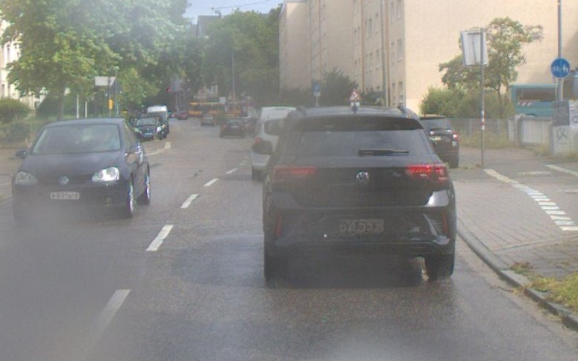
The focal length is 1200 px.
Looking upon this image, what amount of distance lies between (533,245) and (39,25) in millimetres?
49468

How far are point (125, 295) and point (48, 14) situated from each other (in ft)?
166

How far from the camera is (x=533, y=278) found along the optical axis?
10455 millimetres

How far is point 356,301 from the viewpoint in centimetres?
1031

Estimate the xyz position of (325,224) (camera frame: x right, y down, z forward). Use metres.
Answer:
(0.31, 0.36, 10.41)

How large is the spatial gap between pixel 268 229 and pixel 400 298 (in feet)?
4.15

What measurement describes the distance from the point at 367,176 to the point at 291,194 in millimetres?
678

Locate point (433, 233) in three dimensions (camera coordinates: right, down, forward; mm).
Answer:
(1246, 438, 10454)

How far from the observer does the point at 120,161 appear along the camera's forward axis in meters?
18.2

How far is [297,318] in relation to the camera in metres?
10.5

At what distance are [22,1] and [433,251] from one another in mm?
52245

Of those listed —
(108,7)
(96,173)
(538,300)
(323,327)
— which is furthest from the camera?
(108,7)

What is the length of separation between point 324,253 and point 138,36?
52.1 m

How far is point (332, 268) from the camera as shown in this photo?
10779mm

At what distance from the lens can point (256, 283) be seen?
34.8 ft

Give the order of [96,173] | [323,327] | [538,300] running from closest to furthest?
[323,327], [538,300], [96,173]

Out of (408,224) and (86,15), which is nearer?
(408,224)

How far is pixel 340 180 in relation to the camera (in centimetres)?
1014

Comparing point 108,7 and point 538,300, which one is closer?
point 538,300

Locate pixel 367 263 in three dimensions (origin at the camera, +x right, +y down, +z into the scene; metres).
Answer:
(0.67, 0.68, 10.41)

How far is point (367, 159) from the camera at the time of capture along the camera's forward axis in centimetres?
1045

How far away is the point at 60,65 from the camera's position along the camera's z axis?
5884 centimetres
